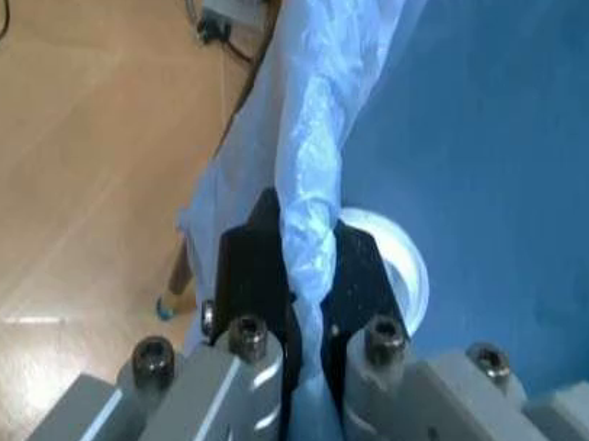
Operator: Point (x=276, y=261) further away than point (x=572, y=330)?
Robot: no
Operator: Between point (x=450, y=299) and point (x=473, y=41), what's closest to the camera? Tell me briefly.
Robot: Should be point (x=473, y=41).
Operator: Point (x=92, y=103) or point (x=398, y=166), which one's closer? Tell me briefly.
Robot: Pretty sure it's point (x=398, y=166).
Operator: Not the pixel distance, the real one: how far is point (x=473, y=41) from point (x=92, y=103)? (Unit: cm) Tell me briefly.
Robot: They're about 82.4 cm apart.
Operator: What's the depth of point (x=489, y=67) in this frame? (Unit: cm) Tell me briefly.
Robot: Its depth is about 19.7 cm.
